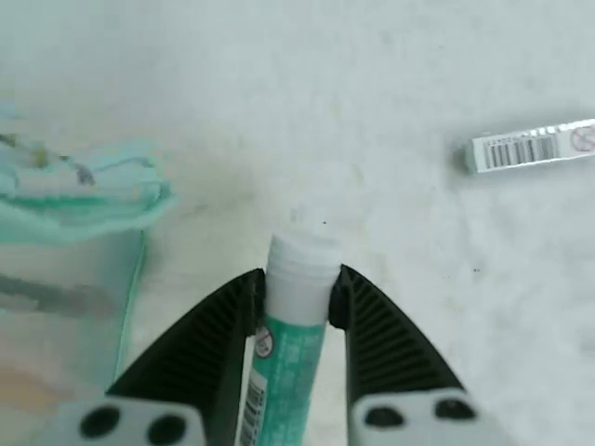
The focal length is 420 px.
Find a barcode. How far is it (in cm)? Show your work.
Position in the image: (535, 148)
Edge pixels: (519, 139), (522, 163)
Span in the image = √((522 - 519)² + (163 - 139)²) = 24 px
Physical span ≈ 1.1 cm
Distance = focal length · physical span / span in the image = 420 · 1.1 / 24 = 19.3 cm
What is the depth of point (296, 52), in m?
0.213
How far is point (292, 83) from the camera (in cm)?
21.4
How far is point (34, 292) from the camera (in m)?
0.240
